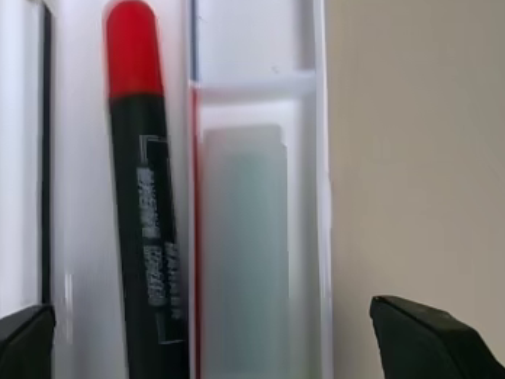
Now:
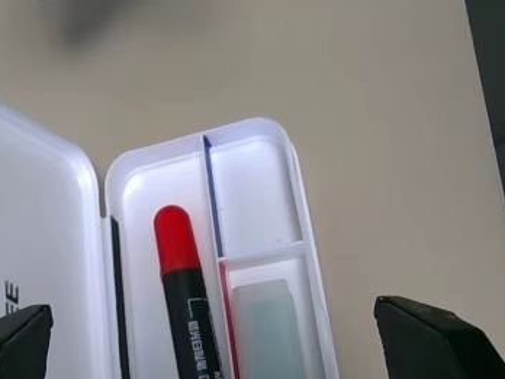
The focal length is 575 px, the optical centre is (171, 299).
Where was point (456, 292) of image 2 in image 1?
[502, 173]
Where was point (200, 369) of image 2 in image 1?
[148, 237]
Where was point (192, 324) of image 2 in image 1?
[143, 172]
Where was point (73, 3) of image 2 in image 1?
out of view
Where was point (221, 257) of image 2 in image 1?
[194, 82]
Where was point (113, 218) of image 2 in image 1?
[46, 5]
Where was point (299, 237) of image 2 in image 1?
[307, 64]
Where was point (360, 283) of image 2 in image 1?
[377, 145]
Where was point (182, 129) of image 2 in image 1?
out of view
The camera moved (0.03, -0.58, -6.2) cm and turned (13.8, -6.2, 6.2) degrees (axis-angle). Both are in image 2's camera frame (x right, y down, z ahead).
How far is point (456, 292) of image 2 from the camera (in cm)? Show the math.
In image 1: (502, 173)
Lens distortion: small
With the camera's turn undone = (502, 173) rotated by (-13.8, 6.2, -6.2) degrees = (569, 270)
Shift in x = 569 − 456 = 113 px
Pixels from centre = 569 − 171 = 398 px
Depth = (focal length × move right − pixels from centre × move ahead) / shift = (575 × 0.03 − 398 × (-6.2)) / 113 = (17.25 − (-2467.6)) / 113 = 2484.85 / 113 = 22.0 cm
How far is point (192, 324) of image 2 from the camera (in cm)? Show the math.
In image 1: (143, 172)
Lens distortion: small
With the camera's turn undone = (143, 172) rotated by (-13.8, 6.2, -6.2) degrees = (200, 313)
Shift in y = 313 − 324 = -11 px
Pixels from centre = 313 − 299 = 14 px
Depth = (focal length × move down − pixels from centre × move ahead) / shift = (575 × (-0.58) − 14 × (-6.2)) / (-11) = (-333.5 − (-86.8)) / (-11) = -246.7 / (-11) = 22.4 cm
